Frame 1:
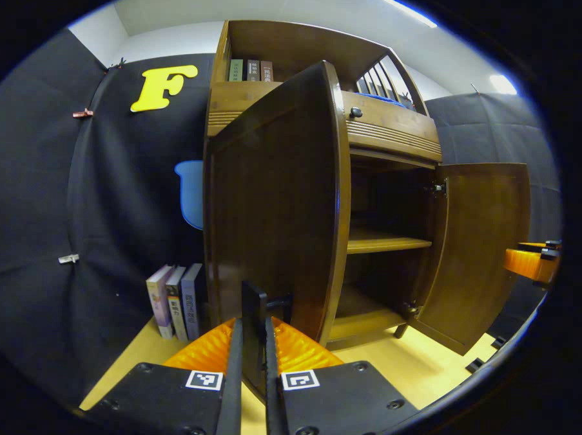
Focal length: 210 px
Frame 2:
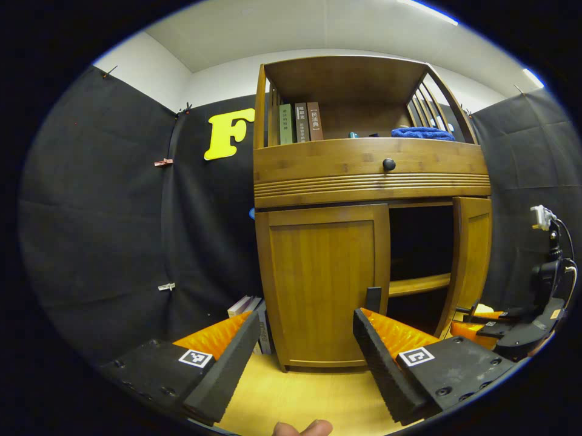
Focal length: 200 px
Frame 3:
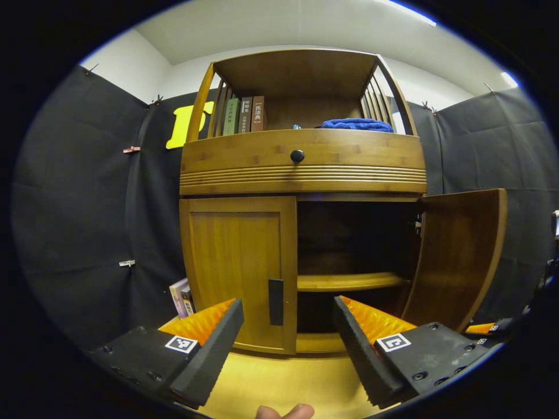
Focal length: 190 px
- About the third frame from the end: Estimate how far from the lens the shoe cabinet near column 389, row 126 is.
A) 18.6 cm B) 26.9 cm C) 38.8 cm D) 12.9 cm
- C
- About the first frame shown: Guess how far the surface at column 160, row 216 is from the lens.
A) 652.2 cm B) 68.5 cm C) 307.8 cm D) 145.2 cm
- B
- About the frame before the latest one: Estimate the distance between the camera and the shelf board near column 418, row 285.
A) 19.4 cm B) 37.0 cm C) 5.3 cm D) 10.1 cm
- B
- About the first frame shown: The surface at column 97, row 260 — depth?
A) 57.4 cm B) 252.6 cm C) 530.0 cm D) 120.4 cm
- A
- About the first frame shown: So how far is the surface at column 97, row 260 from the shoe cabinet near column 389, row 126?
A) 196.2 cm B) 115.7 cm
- B
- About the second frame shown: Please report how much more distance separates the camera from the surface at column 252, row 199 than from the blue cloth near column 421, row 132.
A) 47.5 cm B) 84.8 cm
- A
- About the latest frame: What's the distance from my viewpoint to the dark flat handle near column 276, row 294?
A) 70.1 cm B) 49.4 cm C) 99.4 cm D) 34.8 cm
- D
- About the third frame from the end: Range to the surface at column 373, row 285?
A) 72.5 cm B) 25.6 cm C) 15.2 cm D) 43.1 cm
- A
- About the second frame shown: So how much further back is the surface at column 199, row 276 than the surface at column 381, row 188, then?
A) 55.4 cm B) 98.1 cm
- A
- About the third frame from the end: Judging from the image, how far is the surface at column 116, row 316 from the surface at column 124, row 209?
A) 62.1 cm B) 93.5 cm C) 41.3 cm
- A
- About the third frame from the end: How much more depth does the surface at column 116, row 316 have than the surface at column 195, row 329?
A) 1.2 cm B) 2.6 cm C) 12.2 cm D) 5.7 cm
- C
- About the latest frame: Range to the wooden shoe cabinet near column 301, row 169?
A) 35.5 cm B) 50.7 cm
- A
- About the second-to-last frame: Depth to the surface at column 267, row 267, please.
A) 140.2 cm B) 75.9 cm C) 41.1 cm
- C
